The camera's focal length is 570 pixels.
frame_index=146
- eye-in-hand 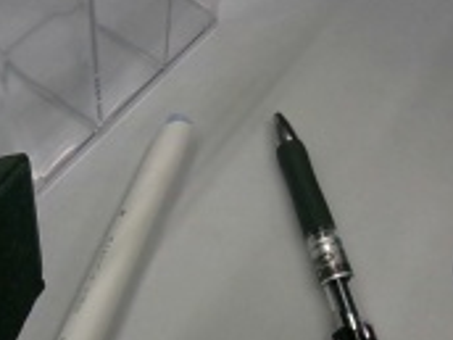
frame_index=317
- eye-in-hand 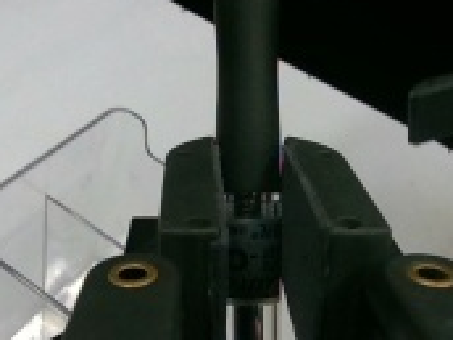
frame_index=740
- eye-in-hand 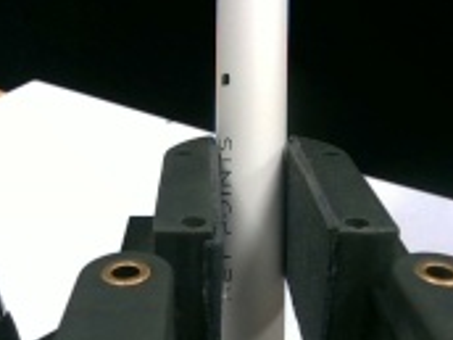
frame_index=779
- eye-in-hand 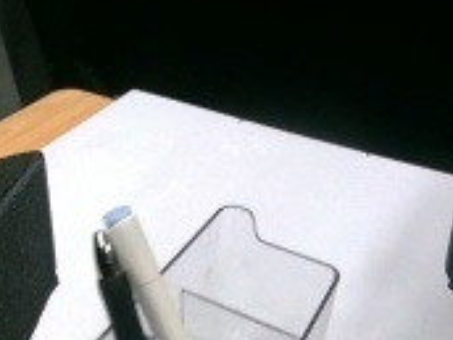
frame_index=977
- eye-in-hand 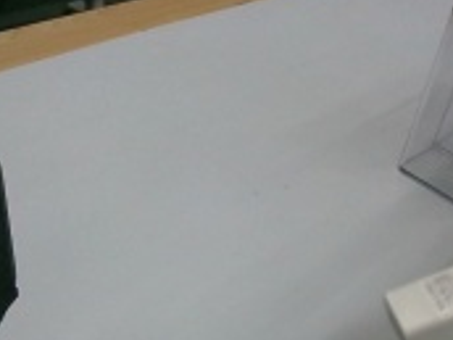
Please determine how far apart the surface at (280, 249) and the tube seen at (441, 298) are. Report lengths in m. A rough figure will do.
0.11 meters
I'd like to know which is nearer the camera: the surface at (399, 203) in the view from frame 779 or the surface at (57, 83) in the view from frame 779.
The surface at (399, 203) in the view from frame 779
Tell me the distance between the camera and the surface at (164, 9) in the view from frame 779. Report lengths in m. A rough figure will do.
1.14 meters
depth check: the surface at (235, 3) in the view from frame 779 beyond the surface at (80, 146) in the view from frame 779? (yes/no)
Yes
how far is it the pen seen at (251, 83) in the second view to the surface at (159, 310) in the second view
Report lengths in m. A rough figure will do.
0.04 meters
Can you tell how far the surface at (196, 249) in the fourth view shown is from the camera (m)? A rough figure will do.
0.25 meters
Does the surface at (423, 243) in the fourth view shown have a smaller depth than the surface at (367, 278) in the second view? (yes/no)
No
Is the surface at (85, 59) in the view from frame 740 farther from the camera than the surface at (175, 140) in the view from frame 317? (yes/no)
Yes
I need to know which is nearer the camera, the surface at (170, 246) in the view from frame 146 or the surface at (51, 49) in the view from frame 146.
The surface at (51, 49) in the view from frame 146
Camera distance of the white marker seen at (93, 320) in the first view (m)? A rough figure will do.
0.18 meters
